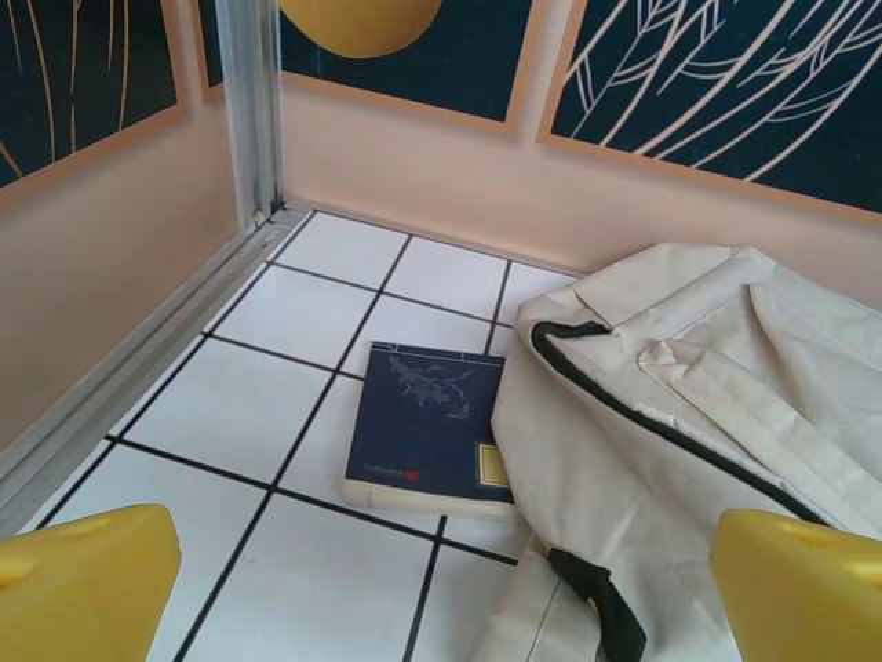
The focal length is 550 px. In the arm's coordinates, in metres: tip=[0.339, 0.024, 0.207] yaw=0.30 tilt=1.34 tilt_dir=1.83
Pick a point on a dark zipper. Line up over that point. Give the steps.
Dark zipper: at (543, 330)
Spot straight below the gripper: below the image
Error right in the image ≈ 0.076 m
Error up in the image ≈ 0.196 m
Image right, in the arm's axes = (cos(yaw), sin(yaw)) = (cos(0.30), sin(0.30)) = (0.955, 0.296)
Image up, in the arm's axes = (-sin(yaw), cos(yaw)) = (-0.296, 0.955)
Move = error right × image right + error up × image up = 0.076 × (0.955, 0.296) + 0.196 × (-0.296, 0.955) = (0.015, 0.210) m
New position = tip + move = (0.339, 0.024) + (0.015, 0.210) = (0.354, 0.234) m
Length of the move = √(0.015² + 0.210²) = 0.211 m
Lined up before moving (within 0.02 m)? 0.211 ≥ 0.02, so no
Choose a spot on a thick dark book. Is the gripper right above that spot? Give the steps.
Thick dark book: at (423, 454)
Spot straight below the gripper: below the image
Error right in the image ≈ 0.017 m
Error up in the image ≈ 0.155 m
Image right, in the arm's axes = (cos(yaw), sin(yaw)) = (cos(0.30), sin(0.30)) = (0.955, 0.296)
Image up, in the arm's axes = (-sin(yaw), cos(yaw)) = (-0.296, 0.955)
Move = error right × image right + error up × image up = 0.017 × (0.955, 0.296) + 0.155 × (-0.296, 0.955) = (-0.030, 0.153) m
New position = tip + move = (0.339, 0.024) + (-0.030, 0.153) = (0.309, 0.177) m
Length of the move = √((-0.030)² + 0.153²) = 0.156 m
Lined up (within 0.02 m)? 0.156 ≥ 0.02, so no
